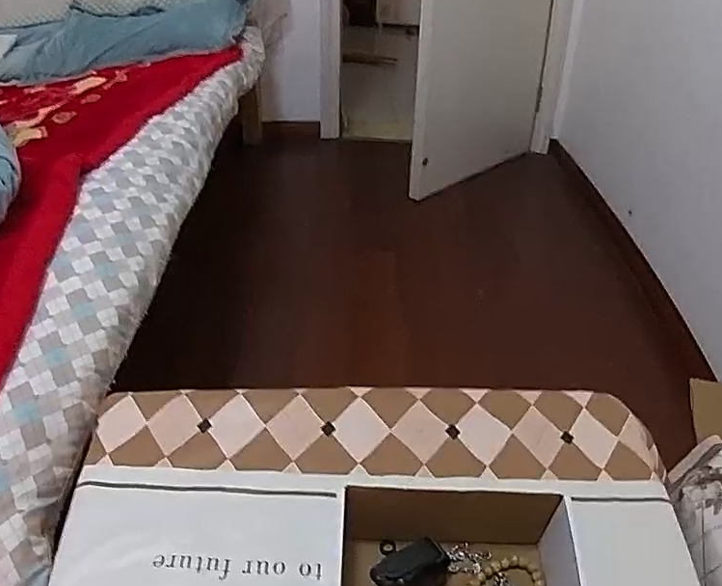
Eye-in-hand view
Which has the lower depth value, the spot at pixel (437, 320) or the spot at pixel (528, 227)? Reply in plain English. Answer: Comparing the spot at pixel (437, 320) and the spot at pixel (528, 227), the smaller distance from the camera belongs to the spot at pixel (437, 320).
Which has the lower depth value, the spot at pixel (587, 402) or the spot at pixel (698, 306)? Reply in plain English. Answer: Comparing the spot at pixel (587, 402) and the spot at pixel (698, 306), the smaller distance from the camera belongs to the spot at pixel (587, 402).
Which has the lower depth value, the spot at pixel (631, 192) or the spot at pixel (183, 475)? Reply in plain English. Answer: Comparing the spot at pixel (631, 192) and the spot at pixel (183, 475), the smaller distance from the camera belongs to the spot at pixel (183, 475).
